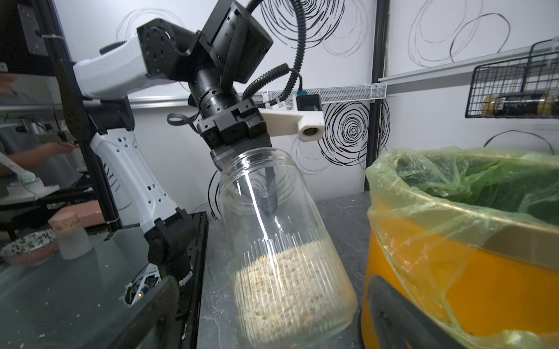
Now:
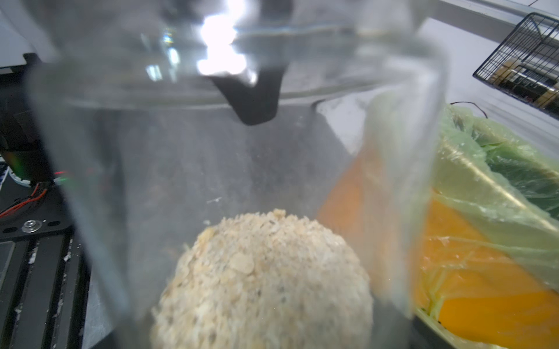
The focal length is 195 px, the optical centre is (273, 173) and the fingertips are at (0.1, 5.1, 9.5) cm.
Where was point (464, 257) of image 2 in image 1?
[424, 248]
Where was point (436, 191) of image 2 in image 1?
[381, 210]
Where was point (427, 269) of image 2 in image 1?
[412, 270]
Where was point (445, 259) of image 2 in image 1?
[415, 256]
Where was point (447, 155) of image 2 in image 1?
[386, 186]
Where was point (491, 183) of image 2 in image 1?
[406, 193]
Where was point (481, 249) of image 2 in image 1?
[429, 238]
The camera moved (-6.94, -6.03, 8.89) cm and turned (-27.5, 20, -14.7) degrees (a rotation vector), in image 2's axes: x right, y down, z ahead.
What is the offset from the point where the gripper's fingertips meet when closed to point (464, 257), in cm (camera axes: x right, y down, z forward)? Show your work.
In image 1: (424, 248)
Lens distortion: small
Corrected for the turn = (424, 248) rotated by (27.5, -20, 14.7) degrees = (321, 167)
Parallax in x = 321 - 464 = -143 px
Pixels from centre = 321 - 273 = 48 px
Depth = (focal length * move right - pixels from centre * move ahead) / parallax = (195 * (-6.94) - 48 * 8.89) / (-143) = (-1353.3 - 426.72) / (-143) = -1780.02 / (-143) = 12.4 cm
Right of the camera: about 12.2 cm
Down from the camera: about 5.0 cm
Offset = (right, down, depth) - fingertips = (12.2, 5.0, 12.4) - (0.1, 5.1, 9.5) = (12.1, -0.1, 2.9) cm
Between the fingers? no
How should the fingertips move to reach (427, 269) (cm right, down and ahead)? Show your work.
In image 1: (412, 270)
Lens distortion: small
Corrected for the turn = (412, 270) rotated by (27.5, -20, 14.7) degrees = (306, 180)
Parallax in x = 306 - 427 = -121 px
Pixels from centre = 306 - 273 = 33 px
Depth = (focal length * move right - pixels from centre * move ahead) / parallax = (195 * (-6.94) - 33 * 8.89) / (-121) = (-1353.3 - 293.37) / (-121) = -1646.67 / (-121) = 13.6 cm
Right of the camera: about 10.8 cm
Down from the camera: about 6.3 cm
Offset = (right, down, depth) - fingertips = (10.8, 6.3, 13.6) - (0.1, 5.1, 9.5) = (10.7, 1.2, 4.1) cm
Between the fingers? no
